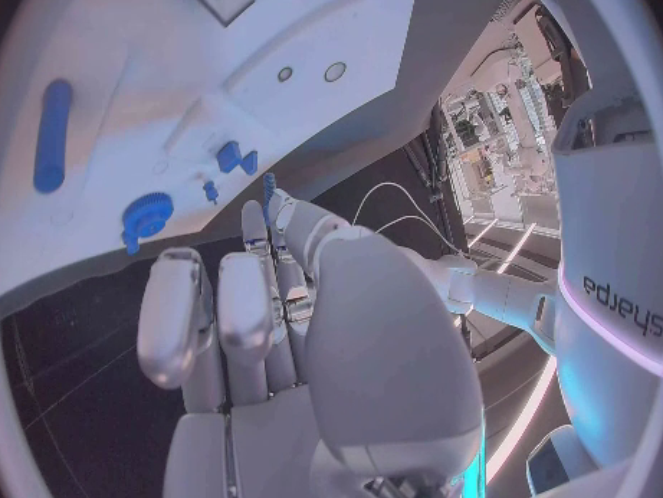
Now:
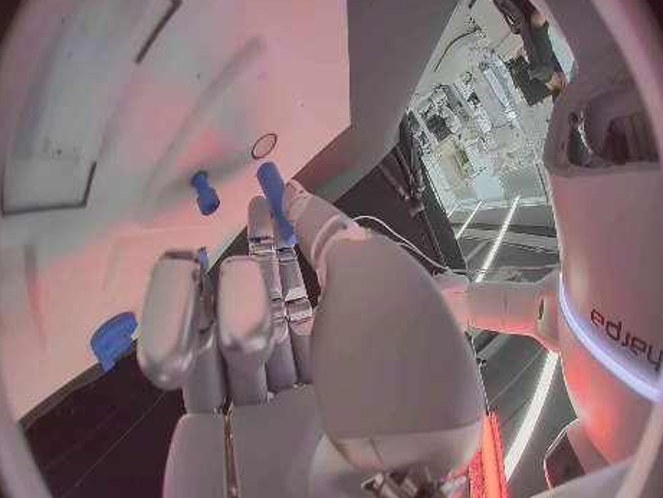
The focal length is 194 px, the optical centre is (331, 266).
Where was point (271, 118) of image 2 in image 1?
[347, 51]
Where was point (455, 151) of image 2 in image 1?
[479, 161]
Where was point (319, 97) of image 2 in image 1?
[382, 51]
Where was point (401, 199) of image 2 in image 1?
[423, 184]
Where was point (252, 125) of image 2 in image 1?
[334, 50]
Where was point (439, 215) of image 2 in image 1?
[455, 214]
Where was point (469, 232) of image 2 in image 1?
[481, 246]
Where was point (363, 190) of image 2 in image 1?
[388, 165]
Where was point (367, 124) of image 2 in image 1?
[408, 94]
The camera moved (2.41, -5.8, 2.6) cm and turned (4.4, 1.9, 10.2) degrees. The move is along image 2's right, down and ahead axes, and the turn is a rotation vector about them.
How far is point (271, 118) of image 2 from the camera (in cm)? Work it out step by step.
In image 1: (347, 51)
Lens distortion: too large to triangulate
Depth ≈ 11.4 cm
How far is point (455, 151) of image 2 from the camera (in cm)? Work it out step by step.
In image 1: (479, 161)
Lens distortion: too large to triangulate
Depth ≈ 250.1 cm
